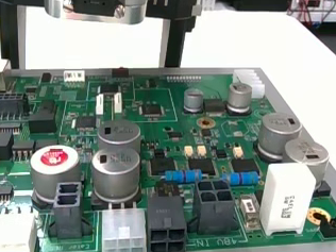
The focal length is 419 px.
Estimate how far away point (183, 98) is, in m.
0.24
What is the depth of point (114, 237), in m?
0.14
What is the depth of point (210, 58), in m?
0.65
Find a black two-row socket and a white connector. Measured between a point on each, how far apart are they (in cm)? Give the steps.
Black two-row socket: at (165, 221), depth ≈ 13.7 cm
White connector: at (122, 244), depth ≈ 13.6 cm
Difference across the image ≈ 1.6 cm
Depth difference = 13.7 - 13.6 = 0.1 cm
Straight-line distance = √(difference across the image² + depth difference²) = √(1.6² + 0.1²) = 1.6 cm
